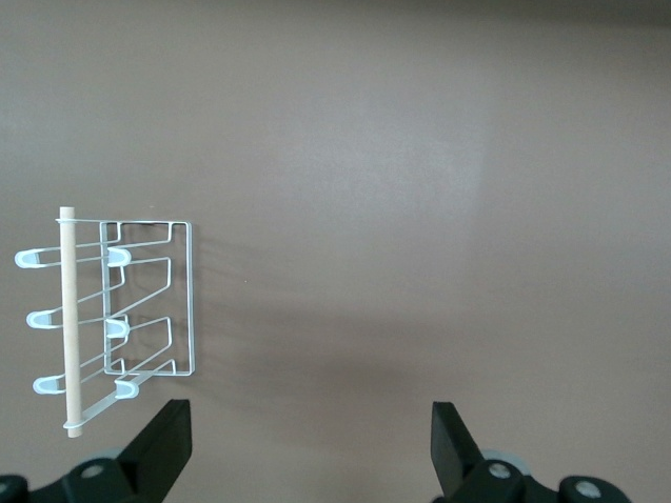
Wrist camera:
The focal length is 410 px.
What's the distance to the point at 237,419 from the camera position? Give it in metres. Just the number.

0.615

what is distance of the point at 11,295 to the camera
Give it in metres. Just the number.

0.619

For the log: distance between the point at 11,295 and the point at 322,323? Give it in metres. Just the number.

0.477

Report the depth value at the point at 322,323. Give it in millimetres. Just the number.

596

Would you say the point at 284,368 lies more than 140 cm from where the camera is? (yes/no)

no

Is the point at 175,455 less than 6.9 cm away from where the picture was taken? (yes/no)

no

